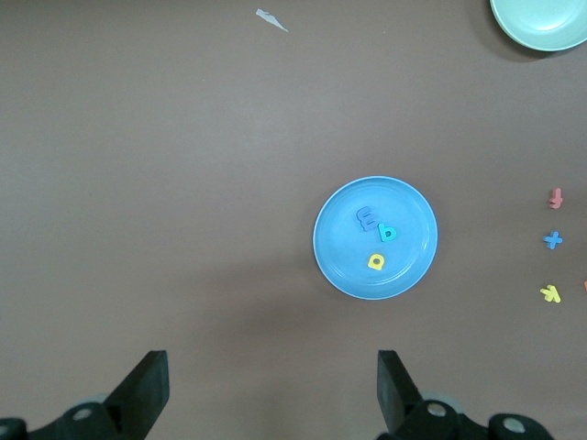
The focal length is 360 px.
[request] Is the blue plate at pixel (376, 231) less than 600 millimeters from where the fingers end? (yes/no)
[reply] yes
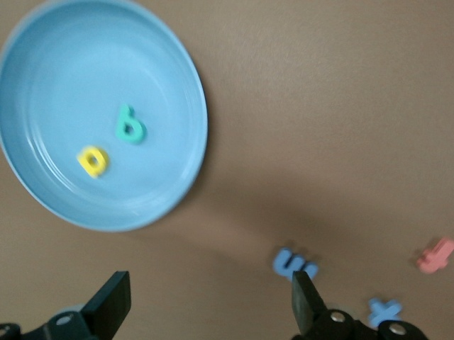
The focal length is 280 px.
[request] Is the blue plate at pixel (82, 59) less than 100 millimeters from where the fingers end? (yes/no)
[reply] no
